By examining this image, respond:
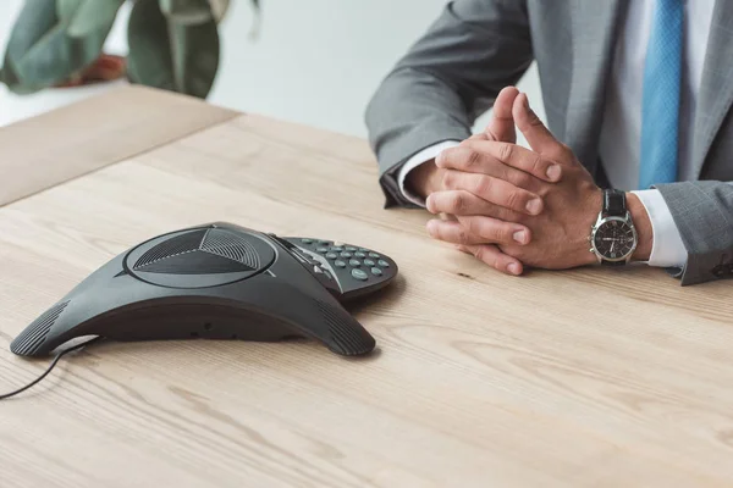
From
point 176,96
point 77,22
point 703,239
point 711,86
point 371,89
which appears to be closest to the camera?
point 703,239

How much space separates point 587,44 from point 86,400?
851 mm

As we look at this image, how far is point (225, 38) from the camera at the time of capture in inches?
126

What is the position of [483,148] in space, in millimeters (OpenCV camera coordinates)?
(135, -111, 1067)

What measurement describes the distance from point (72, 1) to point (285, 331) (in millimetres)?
1867

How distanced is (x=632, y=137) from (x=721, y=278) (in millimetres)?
437

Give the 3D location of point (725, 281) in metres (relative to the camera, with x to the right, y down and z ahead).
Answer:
(0.37, 0.04, 0.96)

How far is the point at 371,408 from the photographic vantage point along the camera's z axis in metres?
0.73

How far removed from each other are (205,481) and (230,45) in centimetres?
273

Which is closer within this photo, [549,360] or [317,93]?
[549,360]

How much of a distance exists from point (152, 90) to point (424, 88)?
47 cm

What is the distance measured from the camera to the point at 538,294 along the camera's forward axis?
92cm

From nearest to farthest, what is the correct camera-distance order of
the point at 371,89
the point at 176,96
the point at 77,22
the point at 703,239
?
the point at 703,239
the point at 176,96
the point at 77,22
the point at 371,89

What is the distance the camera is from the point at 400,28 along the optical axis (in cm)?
285

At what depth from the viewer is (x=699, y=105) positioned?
1164 millimetres

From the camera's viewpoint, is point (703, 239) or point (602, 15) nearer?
point (703, 239)

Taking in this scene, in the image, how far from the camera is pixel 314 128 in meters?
1.37

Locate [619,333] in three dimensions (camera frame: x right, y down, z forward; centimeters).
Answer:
(23, 8, 84)

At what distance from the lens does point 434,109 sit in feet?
4.22

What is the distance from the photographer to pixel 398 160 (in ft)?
3.80

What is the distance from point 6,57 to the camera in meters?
2.49

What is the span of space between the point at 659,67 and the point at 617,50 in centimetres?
11

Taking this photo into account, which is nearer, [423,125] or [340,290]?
[340,290]
